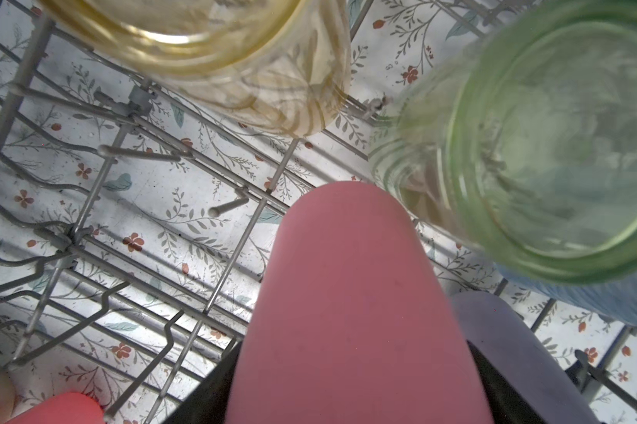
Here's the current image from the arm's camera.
Counting only the direction the gripper points, the pink tumbler at (64, 420) is ahead of the jaw tips by 58 mm.
The lateral move that lines the hand up with the pink tumbler at (64, 420) is 240 mm left.
